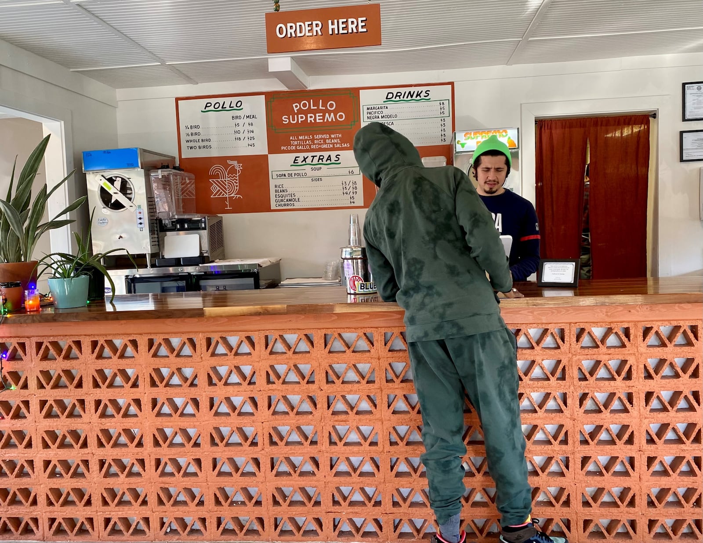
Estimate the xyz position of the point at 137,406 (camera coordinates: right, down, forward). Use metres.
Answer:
(-0.94, 0.59, 2.32)

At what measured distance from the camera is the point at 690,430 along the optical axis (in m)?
2.12

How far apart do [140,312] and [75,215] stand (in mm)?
2983

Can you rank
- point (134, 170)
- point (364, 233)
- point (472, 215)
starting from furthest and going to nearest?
point (134, 170) → point (364, 233) → point (472, 215)

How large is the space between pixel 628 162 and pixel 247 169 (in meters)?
3.71

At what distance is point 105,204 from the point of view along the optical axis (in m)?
4.61

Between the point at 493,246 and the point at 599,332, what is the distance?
721 millimetres

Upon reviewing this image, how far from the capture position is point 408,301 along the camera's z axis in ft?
6.25

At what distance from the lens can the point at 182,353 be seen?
231cm

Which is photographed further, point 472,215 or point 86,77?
point 86,77

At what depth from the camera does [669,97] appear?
4.84 m

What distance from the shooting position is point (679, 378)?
2.10 metres

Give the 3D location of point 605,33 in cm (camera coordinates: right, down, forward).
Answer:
(204, -192, 423)

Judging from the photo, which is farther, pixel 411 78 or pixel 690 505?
pixel 411 78

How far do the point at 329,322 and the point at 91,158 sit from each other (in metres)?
3.43

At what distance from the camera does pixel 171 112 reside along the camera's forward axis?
5.27m

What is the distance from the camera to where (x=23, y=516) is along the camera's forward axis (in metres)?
2.38

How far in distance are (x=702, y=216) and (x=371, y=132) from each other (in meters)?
4.27

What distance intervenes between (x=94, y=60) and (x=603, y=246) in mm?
4930

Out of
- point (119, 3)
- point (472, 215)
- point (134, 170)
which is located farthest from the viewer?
point (134, 170)

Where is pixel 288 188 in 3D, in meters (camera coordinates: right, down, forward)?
(-0.63, -0.83, 5.21)

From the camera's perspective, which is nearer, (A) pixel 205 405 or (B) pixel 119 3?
(A) pixel 205 405

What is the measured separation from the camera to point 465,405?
7.02 feet
